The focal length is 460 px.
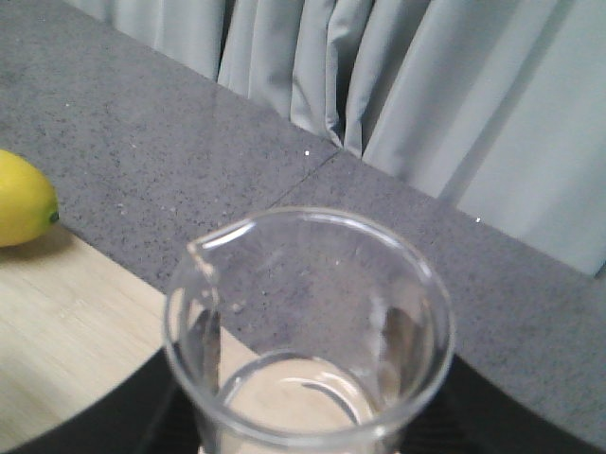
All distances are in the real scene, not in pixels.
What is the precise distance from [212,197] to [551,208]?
0.354m

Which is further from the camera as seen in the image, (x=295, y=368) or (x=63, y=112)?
(x=63, y=112)

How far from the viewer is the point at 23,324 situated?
27.8 cm

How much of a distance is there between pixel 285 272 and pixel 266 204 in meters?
0.343

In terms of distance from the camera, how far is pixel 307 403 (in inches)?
5.00

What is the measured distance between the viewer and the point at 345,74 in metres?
0.531

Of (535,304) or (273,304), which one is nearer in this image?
(273,304)

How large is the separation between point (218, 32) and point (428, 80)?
0.283 m

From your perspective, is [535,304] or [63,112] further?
[63,112]

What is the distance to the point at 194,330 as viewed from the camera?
0.310ft

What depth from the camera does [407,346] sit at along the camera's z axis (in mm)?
97

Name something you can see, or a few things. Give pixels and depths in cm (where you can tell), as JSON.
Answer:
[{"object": "clear glass beaker", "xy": [309, 322]}, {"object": "lemon", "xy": [21, 200], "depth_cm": 28.3}]

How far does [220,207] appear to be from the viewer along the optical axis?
0.432 meters

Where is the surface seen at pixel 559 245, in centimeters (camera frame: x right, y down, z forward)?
(27.6, 3.1, 51.1)

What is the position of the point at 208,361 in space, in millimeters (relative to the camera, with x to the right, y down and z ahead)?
(-21, 31, 99)

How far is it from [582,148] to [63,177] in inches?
19.09

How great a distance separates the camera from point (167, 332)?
0.088m

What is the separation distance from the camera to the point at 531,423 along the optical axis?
2.73 inches
